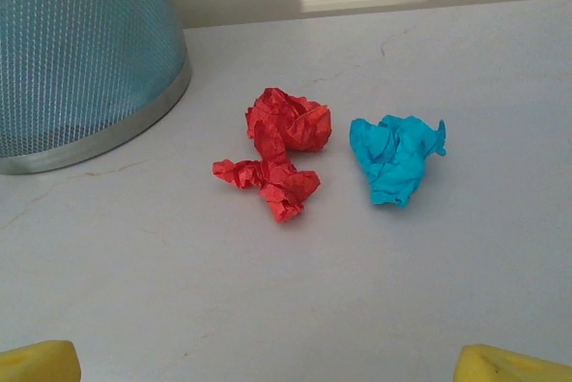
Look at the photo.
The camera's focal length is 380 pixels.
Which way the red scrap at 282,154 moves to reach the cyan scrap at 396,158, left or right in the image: right.
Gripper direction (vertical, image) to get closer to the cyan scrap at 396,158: up.
